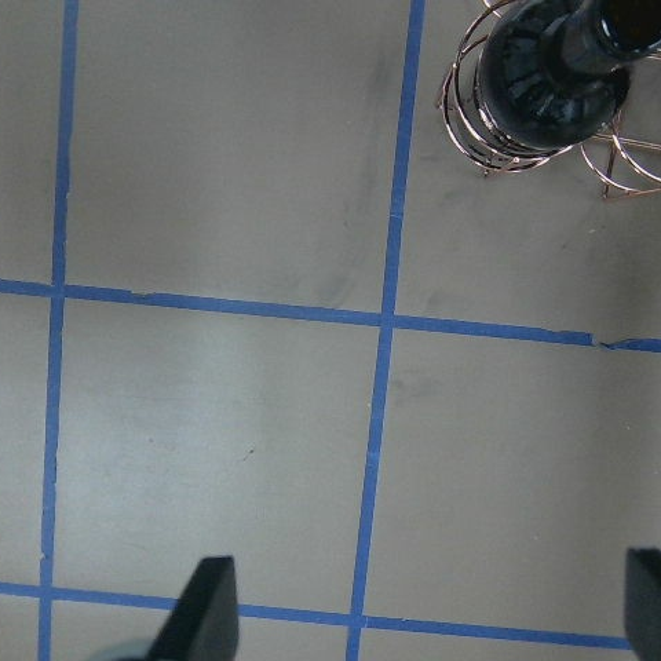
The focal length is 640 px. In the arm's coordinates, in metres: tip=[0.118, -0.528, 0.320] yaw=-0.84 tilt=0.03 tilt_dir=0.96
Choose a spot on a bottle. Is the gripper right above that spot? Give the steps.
Bottle: at (551, 83)
Where the gripper would land: (399, 382)
Error right in the image ≈ 0.065 m
Error up in the image ≈ 0.158 m
Image right, in the arm's axes = (cos(yaw), sin(yaw)) = (cos(-0.84), sin(-0.84)) = (0.667, -0.745)
Image up, in the arm's axes = (-sin(yaw), cos(yaw)) = (0.745, 0.667)
Move = error right · image right + error up · image up = 0.065 · (0.667, -0.745) + 0.158 · (0.745, 0.667) = (0.161, 0.057) m
Target = tip + move = (0.118, -0.528) + (0.161, 0.057) = (0.279, -0.471) m
Distance to move = √(0.161² + 0.057²) = 0.171 m
Lined up (within 0.02 m)? 0.171 ≥ 0.02, so no
